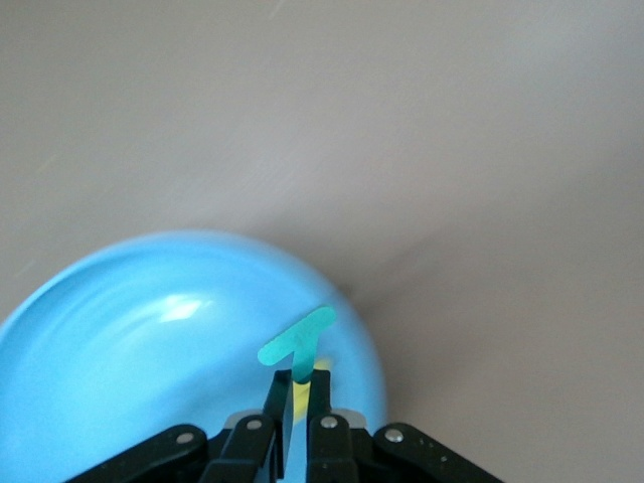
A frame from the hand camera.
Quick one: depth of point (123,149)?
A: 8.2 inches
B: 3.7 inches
A: 8.2 inches
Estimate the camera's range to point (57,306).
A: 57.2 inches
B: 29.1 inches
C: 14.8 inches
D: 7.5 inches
D: 7.5 inches
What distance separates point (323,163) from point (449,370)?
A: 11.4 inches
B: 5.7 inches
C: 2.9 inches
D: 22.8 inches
B: 5.7 inches
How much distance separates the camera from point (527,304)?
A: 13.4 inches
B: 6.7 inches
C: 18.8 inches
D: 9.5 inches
D: 9.5 inches
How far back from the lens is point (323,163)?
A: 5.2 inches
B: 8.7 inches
B: 8.7 inches
